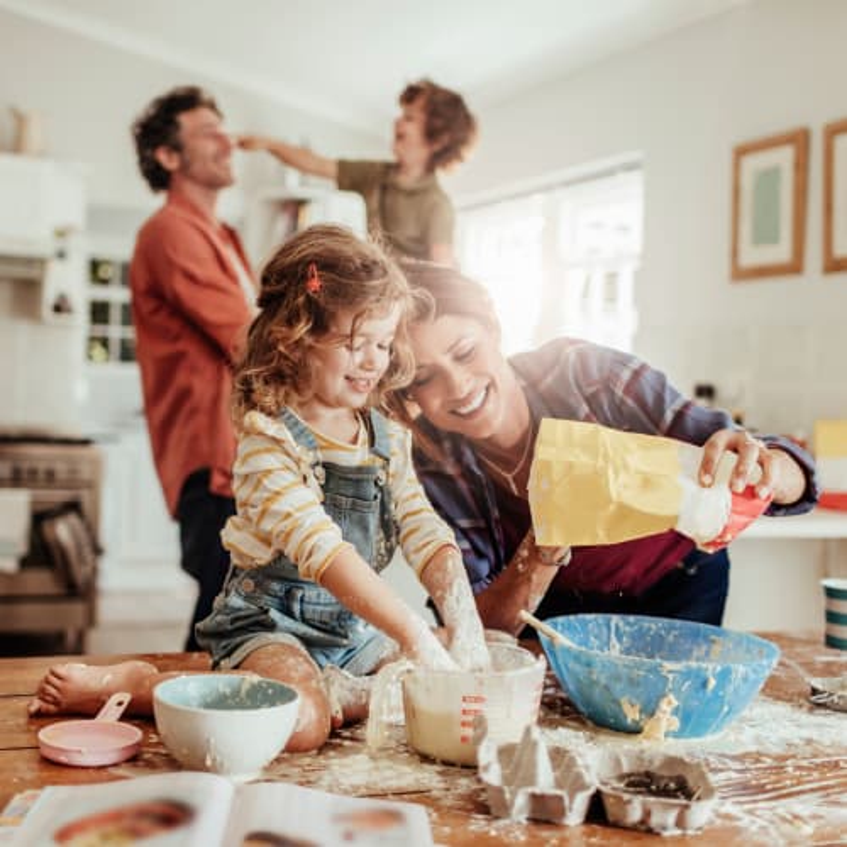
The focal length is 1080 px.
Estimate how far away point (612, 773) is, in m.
0.823
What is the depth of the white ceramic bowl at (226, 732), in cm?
83.9
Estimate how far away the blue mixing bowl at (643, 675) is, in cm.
97.8
